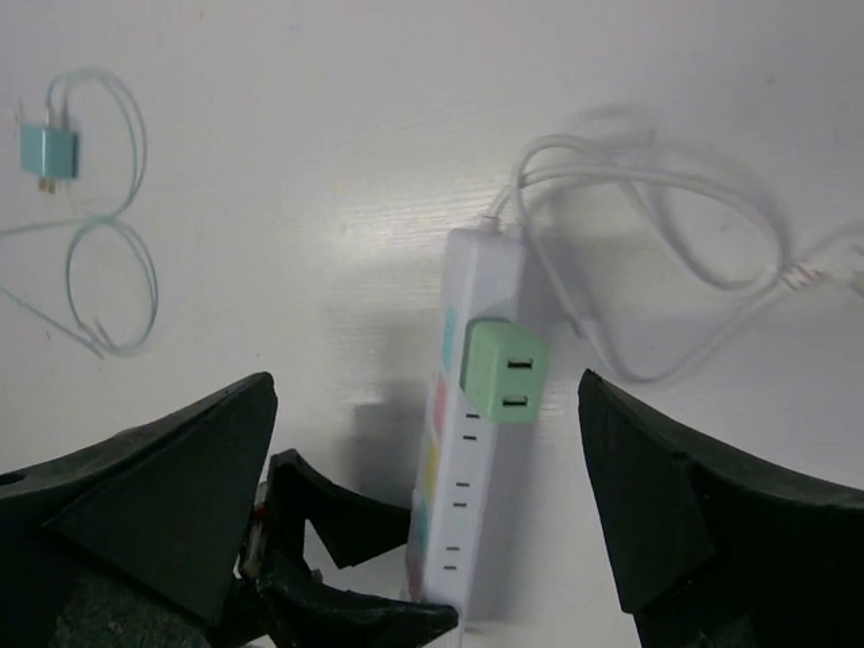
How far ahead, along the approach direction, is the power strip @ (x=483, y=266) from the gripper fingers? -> 4in
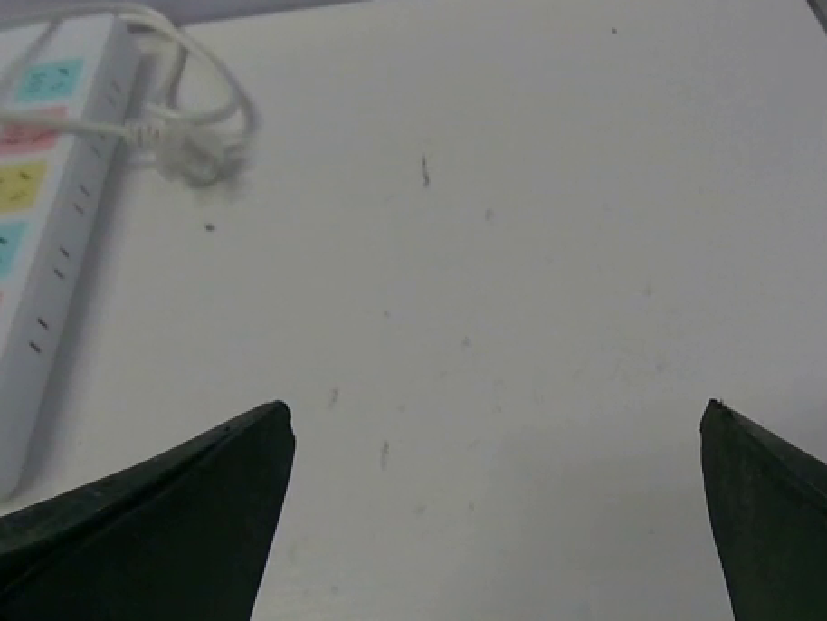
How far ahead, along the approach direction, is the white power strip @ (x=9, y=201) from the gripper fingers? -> 7in
